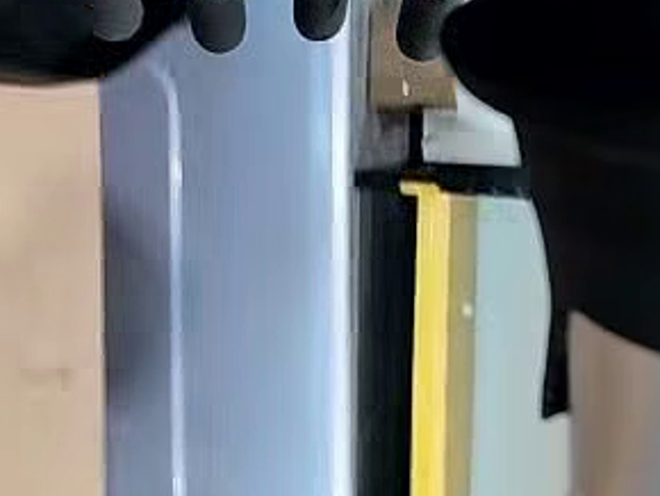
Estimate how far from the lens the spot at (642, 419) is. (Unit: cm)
6.9 cm
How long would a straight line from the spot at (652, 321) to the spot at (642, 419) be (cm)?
1.1 cm
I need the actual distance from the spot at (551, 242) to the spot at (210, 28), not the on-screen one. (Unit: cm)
12.0 cm
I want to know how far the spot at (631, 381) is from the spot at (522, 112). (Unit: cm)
2.6 cm
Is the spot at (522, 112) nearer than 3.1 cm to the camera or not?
no
